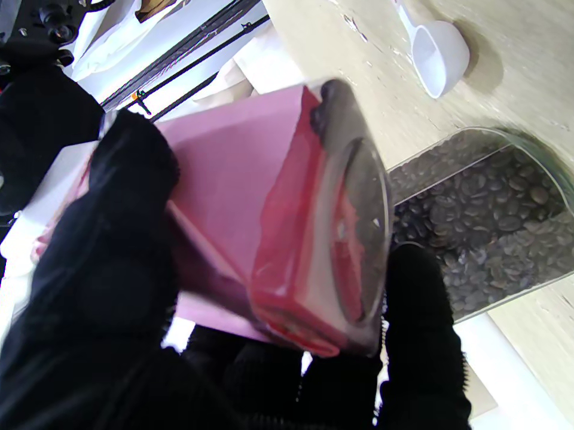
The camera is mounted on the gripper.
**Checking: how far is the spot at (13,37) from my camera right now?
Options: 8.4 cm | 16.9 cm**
16.9 cm

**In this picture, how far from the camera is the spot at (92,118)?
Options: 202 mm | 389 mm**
202 mm

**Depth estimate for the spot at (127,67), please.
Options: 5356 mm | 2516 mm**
2516 mm

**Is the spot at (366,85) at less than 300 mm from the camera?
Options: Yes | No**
No

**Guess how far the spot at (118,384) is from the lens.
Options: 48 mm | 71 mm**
48 mm

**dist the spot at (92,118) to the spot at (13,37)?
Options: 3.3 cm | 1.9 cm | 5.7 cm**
5.7 cm

